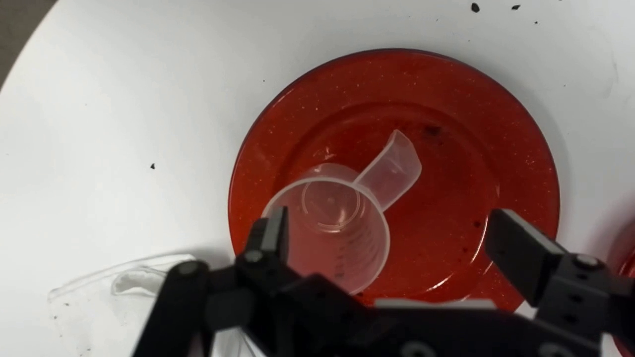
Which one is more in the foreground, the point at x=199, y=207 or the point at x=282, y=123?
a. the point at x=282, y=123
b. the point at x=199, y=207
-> a
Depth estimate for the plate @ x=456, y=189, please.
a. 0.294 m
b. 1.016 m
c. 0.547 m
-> a
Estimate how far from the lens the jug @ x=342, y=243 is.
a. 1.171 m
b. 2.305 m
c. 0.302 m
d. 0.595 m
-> c
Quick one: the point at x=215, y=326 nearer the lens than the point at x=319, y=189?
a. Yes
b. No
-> a
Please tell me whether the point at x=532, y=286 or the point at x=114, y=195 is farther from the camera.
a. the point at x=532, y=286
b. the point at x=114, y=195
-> b
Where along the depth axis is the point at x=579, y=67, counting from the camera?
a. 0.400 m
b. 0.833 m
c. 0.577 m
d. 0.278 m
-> d
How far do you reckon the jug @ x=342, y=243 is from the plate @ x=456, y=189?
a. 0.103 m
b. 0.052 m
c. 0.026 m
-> a
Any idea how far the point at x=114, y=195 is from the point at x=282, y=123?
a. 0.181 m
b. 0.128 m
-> a
